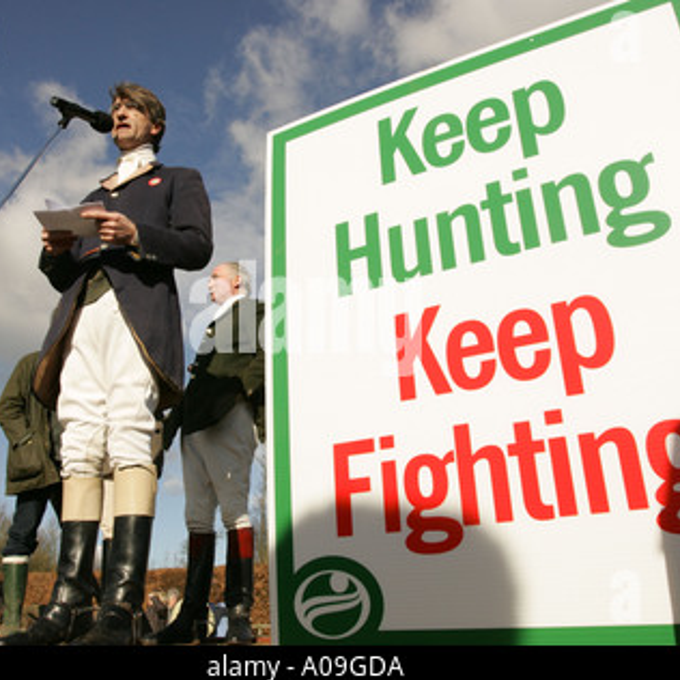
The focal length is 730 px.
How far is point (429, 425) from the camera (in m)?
2.02
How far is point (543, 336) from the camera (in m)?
1.96
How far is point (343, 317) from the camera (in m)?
2.24
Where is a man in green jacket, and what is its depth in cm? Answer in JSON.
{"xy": [222, 457], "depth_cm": 321.4}
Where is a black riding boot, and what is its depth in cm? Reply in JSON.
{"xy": [123, 586], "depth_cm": 199.4}
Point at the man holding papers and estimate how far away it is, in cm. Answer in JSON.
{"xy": [115, 369], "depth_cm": 224.2}
